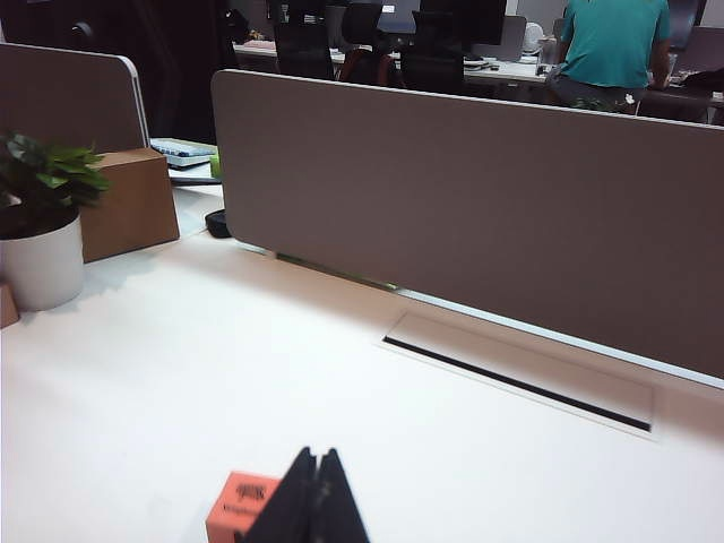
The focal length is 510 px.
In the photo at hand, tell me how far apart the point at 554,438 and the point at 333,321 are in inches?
14.47

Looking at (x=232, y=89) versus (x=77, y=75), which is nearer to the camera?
(x=232, y=89)

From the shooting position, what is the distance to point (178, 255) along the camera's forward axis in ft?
3.34

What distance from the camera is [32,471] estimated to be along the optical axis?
557mm

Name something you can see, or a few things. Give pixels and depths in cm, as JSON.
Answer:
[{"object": "cardboard box", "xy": [130, 205], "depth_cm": 97.8}, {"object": "potted plant", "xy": [39, 226], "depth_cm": 82.7}]

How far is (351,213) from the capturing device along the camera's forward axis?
0.87 meters

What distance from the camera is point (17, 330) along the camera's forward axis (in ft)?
2.56

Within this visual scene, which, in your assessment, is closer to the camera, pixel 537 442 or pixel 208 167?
pixel 537 442

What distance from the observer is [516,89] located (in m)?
2.90

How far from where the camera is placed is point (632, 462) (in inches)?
23.28

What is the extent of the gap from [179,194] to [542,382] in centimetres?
100.1

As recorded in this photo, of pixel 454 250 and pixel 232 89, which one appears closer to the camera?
pixel 454 250

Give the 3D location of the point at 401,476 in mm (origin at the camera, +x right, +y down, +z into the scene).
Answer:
(36, 226, 564)

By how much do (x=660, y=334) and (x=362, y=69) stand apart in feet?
6.29

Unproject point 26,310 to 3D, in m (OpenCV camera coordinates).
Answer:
(-0.547, 0.065, 0.826)

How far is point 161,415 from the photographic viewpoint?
63.6 cm

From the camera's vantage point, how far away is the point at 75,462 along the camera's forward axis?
0.57 m

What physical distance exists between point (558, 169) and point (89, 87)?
92.4 cm
